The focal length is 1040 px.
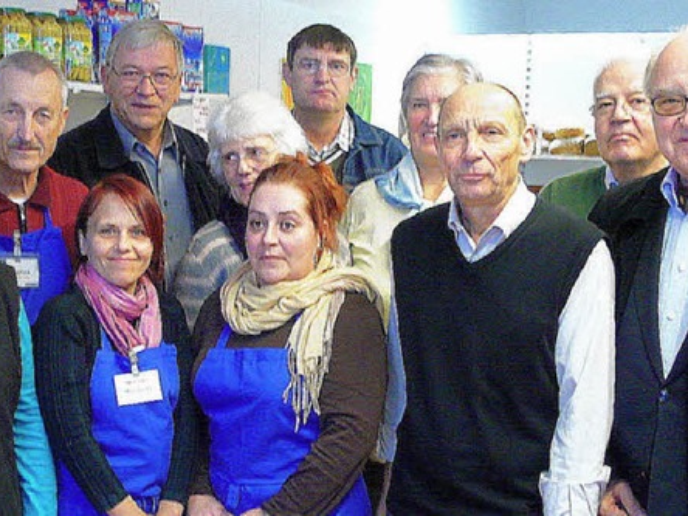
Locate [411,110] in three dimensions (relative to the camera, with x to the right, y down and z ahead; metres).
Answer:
(0.18, -0.38, 2.71)

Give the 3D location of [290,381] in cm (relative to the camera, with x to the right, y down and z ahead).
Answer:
(-11, 26, 223)

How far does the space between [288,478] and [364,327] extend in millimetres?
360

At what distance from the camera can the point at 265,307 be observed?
2.28 m

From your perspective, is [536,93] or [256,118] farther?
[536,93]

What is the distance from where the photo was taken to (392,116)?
6.73 meters

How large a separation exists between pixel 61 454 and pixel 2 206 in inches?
25.3

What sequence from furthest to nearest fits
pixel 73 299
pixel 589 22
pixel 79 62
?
pixel 589 22, pixel 79 62, pixel 73 299

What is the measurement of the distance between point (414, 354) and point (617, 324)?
1.34 feet

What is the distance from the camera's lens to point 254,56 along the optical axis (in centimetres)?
515

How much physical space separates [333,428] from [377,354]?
0.61ft

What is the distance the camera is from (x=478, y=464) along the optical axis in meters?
1.99

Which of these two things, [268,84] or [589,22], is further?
[589,22]

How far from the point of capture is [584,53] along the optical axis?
6435 mm

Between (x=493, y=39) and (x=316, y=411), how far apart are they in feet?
15.9

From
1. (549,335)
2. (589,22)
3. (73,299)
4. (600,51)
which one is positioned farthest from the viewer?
(589,22)

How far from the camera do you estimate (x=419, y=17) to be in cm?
723

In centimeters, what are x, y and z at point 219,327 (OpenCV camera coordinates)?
(-28, 16, 236)

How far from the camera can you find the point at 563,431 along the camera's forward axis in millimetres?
1935

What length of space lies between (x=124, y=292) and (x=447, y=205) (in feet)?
2.52

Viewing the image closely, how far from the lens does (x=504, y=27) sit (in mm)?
8594

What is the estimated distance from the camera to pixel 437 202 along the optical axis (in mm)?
2689

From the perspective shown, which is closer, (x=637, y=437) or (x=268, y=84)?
(x=637, y=437)
